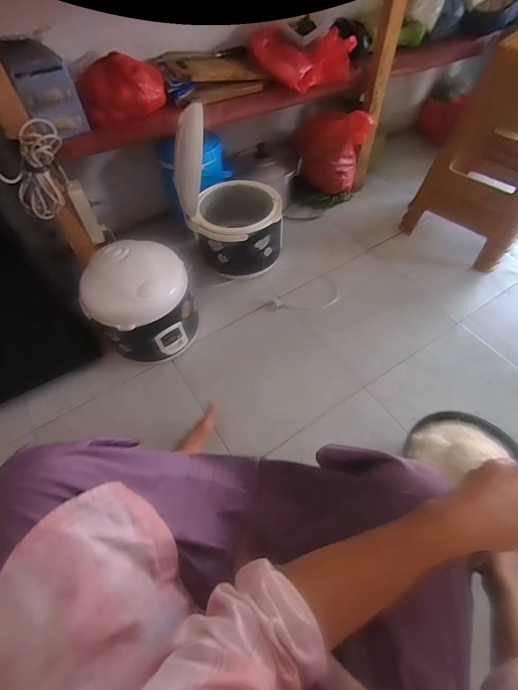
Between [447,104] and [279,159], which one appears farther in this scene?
[447,104]

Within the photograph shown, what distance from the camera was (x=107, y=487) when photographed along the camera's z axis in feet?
1.402

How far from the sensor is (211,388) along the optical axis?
95.3 centimetres

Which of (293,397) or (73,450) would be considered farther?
(293,397)

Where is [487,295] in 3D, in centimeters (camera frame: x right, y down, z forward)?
(75.4, -16.3, 111.4)

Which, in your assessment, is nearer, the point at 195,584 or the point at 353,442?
the point at 195,584

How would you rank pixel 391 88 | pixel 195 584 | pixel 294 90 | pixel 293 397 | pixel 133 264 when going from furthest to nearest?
pixel 391 88 → pixel 294 90 → pixel 293 397 → pixel 133 264 → pixel 195 584

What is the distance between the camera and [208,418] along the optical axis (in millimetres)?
812

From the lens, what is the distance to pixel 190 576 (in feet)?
1.484

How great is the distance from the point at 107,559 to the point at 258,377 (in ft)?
2.004

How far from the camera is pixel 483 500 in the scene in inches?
11.55

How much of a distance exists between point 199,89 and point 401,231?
81.2 centimetres

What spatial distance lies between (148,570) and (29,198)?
0.862m

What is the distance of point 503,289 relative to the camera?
3.658 ft

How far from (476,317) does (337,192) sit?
697mm

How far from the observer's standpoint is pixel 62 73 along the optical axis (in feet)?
2.577

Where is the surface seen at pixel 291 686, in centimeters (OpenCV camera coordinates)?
(2.4, 25.3, 24.9)

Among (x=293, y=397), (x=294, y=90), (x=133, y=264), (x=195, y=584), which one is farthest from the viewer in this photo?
(x=294, y=90)

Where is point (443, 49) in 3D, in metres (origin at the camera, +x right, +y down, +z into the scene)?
(0.702, -1.122, 1.280)

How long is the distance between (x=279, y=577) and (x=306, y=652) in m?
0.052

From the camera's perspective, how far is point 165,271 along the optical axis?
82.0 centimetres

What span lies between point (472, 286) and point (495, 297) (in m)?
0.075

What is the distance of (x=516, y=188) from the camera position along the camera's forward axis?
3.088ft
